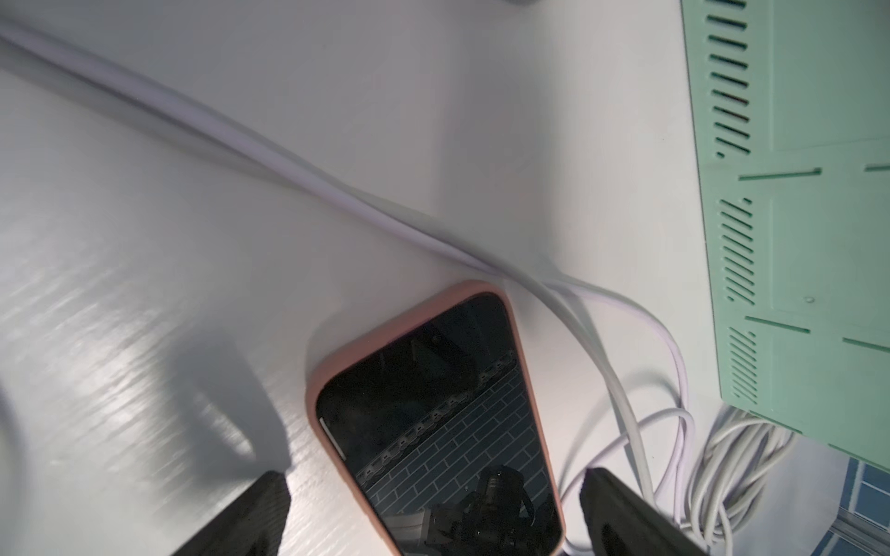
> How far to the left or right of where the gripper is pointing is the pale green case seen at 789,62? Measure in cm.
Roughly 12.2 cm right.
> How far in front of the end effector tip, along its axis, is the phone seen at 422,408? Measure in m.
Looks like 0.018 m.
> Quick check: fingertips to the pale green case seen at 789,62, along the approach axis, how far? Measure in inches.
2.7 in forward.
